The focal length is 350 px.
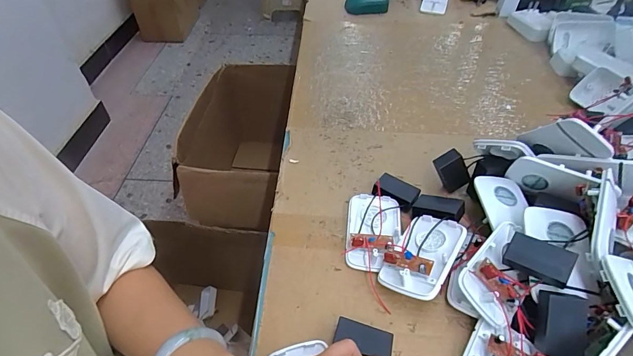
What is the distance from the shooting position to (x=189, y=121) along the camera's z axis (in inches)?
46.86

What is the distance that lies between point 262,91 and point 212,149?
0.351 m

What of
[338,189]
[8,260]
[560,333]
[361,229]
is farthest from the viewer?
[338,189]

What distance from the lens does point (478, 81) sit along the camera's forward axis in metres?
0.634

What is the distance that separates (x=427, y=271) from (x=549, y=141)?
8.65 inches

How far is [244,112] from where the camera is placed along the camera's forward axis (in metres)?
1.464

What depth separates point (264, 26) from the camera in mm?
2466

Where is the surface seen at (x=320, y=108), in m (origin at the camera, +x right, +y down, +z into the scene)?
(0.006, -0.108, 0.555)

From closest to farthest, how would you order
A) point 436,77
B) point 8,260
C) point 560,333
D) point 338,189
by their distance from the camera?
point 8,260
point 560,333
point 338,189
point 436,77

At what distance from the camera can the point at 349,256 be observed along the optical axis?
363mm

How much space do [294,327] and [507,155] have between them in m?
0.304

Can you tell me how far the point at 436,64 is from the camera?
0.660 meters

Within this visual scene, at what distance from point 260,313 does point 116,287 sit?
13.4cm

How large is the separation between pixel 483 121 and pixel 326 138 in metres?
0.238

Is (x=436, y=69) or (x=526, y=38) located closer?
(x=436, y=69)

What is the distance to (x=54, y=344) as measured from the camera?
20.8cm

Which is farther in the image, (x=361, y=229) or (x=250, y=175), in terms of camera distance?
(x=250, y=175)

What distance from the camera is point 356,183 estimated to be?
445 mm

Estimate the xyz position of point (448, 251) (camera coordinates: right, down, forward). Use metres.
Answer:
(0.127, 0.071, 0.347)

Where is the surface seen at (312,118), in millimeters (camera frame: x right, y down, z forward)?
(-7, -90, 539)

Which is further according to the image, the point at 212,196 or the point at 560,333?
the point at 212,196

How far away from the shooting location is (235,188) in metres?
0.991

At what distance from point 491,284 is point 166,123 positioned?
1.707 m
